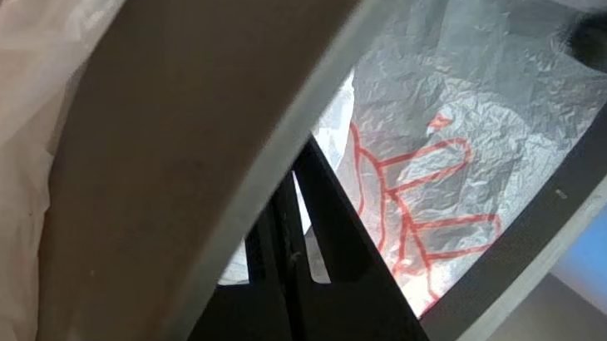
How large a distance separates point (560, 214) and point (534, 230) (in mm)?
11

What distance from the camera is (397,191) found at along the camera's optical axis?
22.6 cm

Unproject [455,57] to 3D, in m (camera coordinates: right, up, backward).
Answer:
(0.057, 0.044, -0.219)

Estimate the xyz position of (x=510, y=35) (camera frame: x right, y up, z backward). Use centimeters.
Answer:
(7.8, 5.3, -22.2)

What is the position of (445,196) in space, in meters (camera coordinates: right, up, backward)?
(0.055, -0.010, -0.229)

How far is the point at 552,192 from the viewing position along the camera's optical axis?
23.5 cm

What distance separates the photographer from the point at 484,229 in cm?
23.4

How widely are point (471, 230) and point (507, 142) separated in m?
0.038

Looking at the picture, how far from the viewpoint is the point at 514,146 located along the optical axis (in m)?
0.230

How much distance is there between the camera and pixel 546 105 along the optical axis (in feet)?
0.753

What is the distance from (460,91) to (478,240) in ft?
0.201

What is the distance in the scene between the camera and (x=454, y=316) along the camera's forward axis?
23.0 centimetres

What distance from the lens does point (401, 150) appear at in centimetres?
22.3

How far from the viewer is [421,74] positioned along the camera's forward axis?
218 mm

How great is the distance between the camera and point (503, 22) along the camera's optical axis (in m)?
0.220

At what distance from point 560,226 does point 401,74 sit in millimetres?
87
